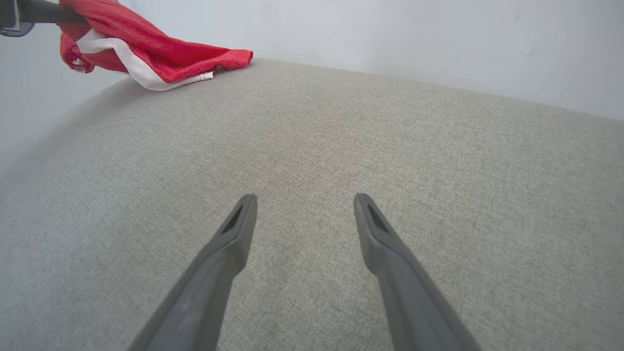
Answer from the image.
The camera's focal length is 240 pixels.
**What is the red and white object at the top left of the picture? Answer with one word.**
Cloth

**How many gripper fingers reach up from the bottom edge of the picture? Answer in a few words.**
Two fingers

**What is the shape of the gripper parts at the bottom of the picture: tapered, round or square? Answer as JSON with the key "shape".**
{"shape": "tapered"}

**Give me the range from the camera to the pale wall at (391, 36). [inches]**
Around 15.2 inches.

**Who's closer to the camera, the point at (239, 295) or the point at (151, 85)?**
The point at (239, 295).

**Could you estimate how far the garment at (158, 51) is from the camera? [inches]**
Around 11.9 inches.

